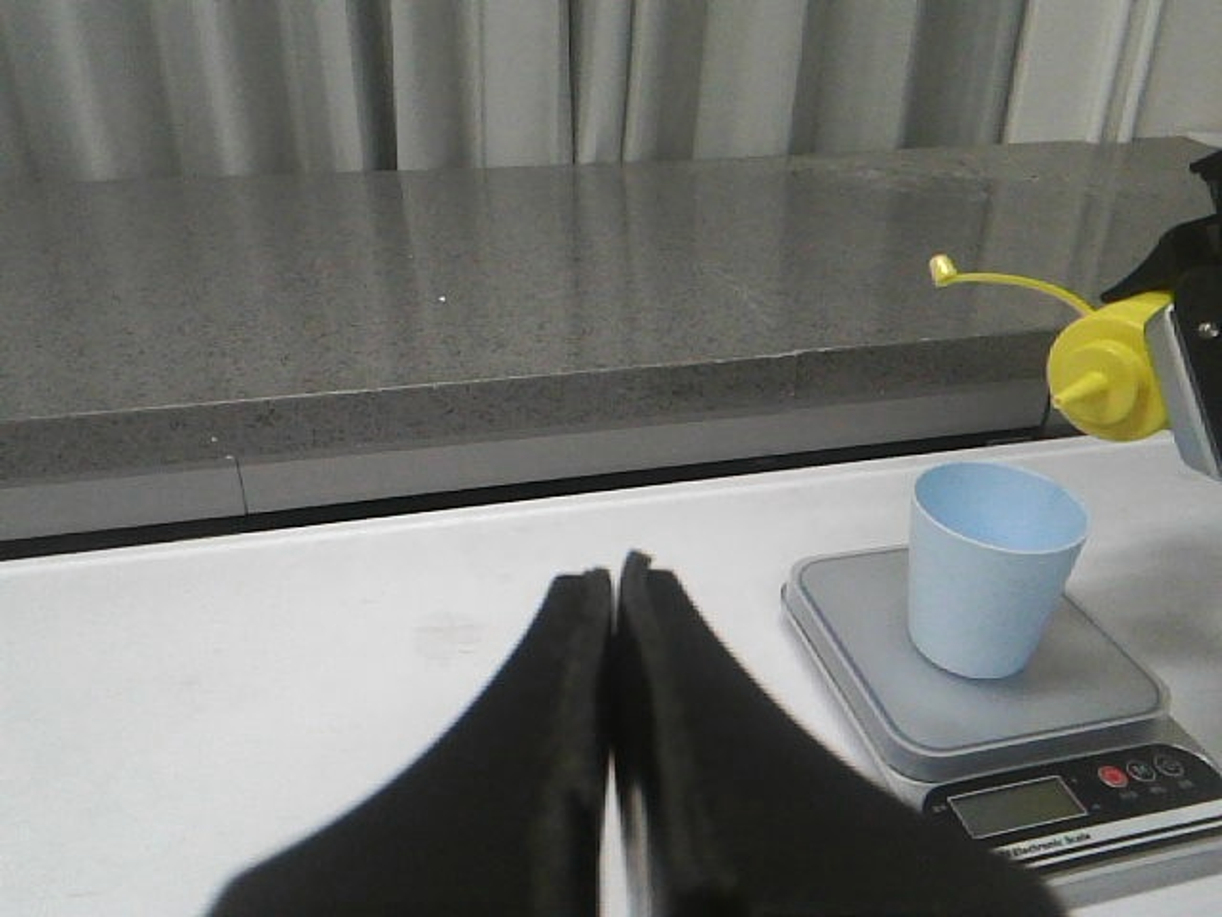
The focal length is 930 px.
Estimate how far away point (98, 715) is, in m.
0.474
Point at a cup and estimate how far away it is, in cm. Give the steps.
Pixel: (999, 530)
Edges: (988, 676), (1003, 465)
Size in the image = sqrt((1003 - 988)^2 + (676 - 465)^2) = 212 px
Real size: about 9.9 cm
Depth = focal length * real size / size in the image = 930 * 9.9 / 212 = 43.4 cm
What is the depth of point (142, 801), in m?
0.427
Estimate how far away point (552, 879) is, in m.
0.062
